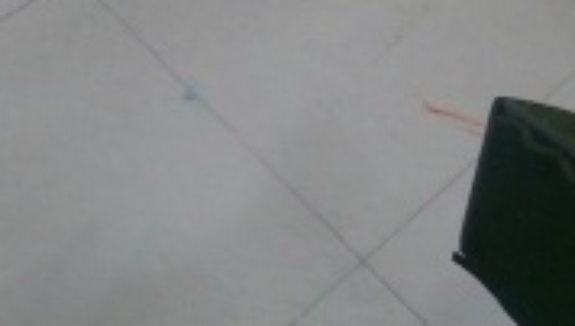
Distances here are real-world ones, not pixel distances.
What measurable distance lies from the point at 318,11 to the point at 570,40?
2.33 inches

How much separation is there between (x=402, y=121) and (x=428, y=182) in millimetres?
15

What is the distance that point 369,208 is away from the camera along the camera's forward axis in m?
0.149

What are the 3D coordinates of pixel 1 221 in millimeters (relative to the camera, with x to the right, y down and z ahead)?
(-55, 11, 129)

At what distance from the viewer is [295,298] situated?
136 millimetres

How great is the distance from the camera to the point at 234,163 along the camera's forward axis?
0.147 meters

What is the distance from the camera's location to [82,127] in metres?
0.143

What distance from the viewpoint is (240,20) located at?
0.166m

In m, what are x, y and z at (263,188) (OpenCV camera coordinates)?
(-0.005, 0.005, 0.146)

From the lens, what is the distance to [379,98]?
0.537ft

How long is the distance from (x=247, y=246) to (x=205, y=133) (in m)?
0.027

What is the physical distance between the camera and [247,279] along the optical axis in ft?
0.444

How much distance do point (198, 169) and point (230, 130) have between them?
1.2cm

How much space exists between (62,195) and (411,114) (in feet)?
0.256

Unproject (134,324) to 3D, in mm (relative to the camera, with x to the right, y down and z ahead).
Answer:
(-28, 30, 126)

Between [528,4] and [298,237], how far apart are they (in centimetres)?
8.8

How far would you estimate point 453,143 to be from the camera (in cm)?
16.2

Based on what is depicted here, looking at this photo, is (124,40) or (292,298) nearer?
(292,298)

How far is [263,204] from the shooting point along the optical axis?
14.4cm

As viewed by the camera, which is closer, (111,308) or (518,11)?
(111,308)

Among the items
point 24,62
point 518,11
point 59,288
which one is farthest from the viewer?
point 518,11

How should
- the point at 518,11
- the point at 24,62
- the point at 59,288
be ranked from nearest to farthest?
the point at 59,288 → the point at 24,62 → the point at 518,11

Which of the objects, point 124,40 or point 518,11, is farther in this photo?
point 518,11
